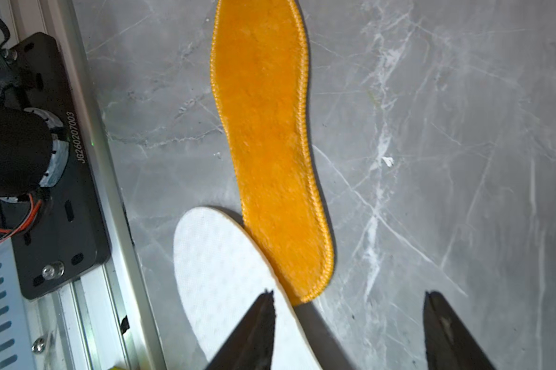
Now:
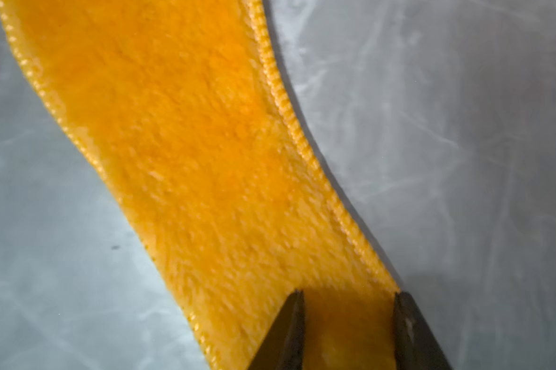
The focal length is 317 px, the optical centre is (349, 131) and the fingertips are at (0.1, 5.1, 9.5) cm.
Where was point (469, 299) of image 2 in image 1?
[456, 222]
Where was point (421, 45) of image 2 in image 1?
[447, 91]
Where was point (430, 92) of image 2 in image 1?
[449, 115]
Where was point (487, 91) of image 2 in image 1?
[481, 118]
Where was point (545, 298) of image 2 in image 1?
[500, 231]
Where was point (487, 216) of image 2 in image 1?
[472, 182]
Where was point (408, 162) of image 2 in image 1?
[433, 149]
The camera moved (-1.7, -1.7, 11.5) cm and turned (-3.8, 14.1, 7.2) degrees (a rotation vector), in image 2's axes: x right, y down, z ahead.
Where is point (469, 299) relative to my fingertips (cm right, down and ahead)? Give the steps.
Match in image 1: (456, 222)
Lens distortion: small
With the camera's turn undone = (456, 222) rotated by (3.8, -14.1, -7.2) degrees = (382, 187)
Disparity in y = 187 − 299 = -112 px
Pixels from centre = 187 − 131 = 56 px
Depth = (focal length × move down − pixels from centre × move ahead) ÷ disparity = (317 × (-1.7) − 56 × 11.5) ÷ (-112) = (-538.9 − 644) ÷ (-112) = -1182.9 ÷ (-112) = 10.6 cm
Right of the camera ≈ 4.0 cm
Down from the camera ≈ 5.2 cm
From the fingertips = (right, down, depth) − fingertips = (4.0, 5.2, 10.6) − (0.1, 5.1, 9.5) = (3.9, 0.1, 1.1) cm
Is that point where the fingertips would close? maybe
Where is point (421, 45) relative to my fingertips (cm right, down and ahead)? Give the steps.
Match in image 1: (447, 91)
Lens distortion: small
With the camera's turn undone = (447, 91) rotated by (3.8, -14.1, -7.2) degrees = (360, 65)
Disparity in x = 360 − 421 = -61 px
Pixels from centre = 360 − 349 = 11 px
Depth = (focal length × move right − pixels from centre × move ahead) ÷ disparity = (317 × (-1.7) − 11 × 11.5) ÷ (-61) = (-538.9 − 126.5) ÷ (-61) = -665.4 ÷ (-61) = 10.9 cm
Right of the camera ≈ 2.5 cm
Down from the camera ≈ -2.8 cm
From the fingertips = (right, down, depth) − fingertips = (2.5, -2.8, 10.9) − (0.1, 5.1, 9.5) = (2.4, -7.9, 1.4) cm
Is that point where the fingertips would close? no
